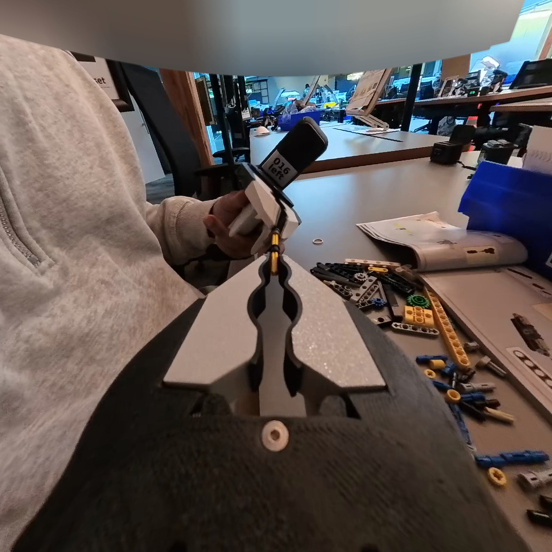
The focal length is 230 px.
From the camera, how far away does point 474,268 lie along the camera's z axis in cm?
27.3

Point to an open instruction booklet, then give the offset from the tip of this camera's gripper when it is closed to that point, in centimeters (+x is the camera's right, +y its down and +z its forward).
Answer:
(442,247), offset (19.6, -1.9, 12.0)

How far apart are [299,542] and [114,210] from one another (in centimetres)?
25.1

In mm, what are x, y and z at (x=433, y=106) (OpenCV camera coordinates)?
(1640, -1762, 2408)

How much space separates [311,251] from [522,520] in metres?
0.30

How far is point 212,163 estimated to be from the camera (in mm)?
1821

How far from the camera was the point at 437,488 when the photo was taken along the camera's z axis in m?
0.04

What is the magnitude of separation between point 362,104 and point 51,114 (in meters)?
1.32

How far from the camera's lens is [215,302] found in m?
0.09

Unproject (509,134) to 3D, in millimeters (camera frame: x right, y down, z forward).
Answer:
(1881, -1139, 1863)

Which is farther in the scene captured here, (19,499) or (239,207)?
(239,207)

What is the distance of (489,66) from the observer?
3436 millimetres

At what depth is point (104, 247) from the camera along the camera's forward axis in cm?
20.4

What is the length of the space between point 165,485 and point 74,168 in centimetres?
23.0

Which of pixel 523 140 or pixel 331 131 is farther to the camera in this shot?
pixel 331 131

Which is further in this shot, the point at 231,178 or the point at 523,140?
the point at 231,178

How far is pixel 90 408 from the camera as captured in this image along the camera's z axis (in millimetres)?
139

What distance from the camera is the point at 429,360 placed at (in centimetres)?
19.0

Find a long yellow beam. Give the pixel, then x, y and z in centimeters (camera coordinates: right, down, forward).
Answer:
[445, 325], at (15.6, 4.6, 21.4)

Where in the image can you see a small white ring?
[318, 241]
